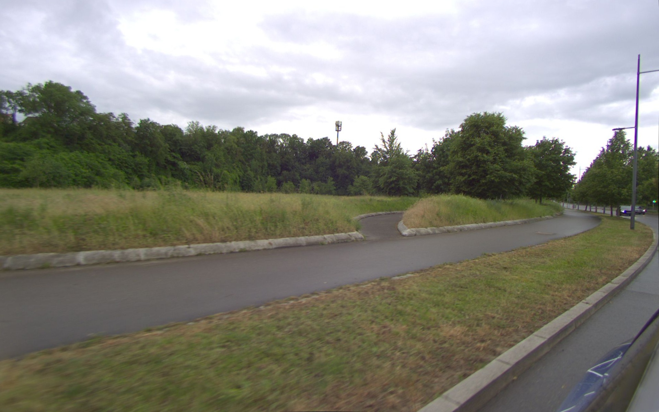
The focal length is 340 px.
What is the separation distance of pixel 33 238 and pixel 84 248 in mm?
860

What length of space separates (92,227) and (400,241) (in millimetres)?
8079

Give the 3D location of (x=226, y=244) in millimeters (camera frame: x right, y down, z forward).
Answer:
(-2354, 973, 8109)

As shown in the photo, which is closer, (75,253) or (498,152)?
(75,253)

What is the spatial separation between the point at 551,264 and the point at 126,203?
33.6 feet

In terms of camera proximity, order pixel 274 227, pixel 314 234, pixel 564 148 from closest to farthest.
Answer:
pixel 274 227, pixel 314 234, pixel 564 148

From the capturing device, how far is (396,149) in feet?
131

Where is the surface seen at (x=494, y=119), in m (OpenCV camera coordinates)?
(13.01, -6.09, 26.19)

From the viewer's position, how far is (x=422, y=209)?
1540cm

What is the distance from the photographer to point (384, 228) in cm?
1571

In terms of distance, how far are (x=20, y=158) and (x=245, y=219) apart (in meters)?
90.6

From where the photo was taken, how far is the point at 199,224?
8307 millimetres

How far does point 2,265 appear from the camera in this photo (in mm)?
5831

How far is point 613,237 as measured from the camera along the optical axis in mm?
14375

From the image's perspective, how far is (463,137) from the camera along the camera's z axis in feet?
88.8

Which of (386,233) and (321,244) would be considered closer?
(321,244)

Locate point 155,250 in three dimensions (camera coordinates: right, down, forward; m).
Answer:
(-3.59, 0.98, 7.22)

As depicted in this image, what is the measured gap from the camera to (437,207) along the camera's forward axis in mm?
15989

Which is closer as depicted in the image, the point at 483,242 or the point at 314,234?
the point at 314,234

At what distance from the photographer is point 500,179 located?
2426 cm

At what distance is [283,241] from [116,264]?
386cm

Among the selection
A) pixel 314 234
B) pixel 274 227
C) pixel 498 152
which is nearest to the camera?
pixel 274 227

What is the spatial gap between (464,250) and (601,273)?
9.86ft
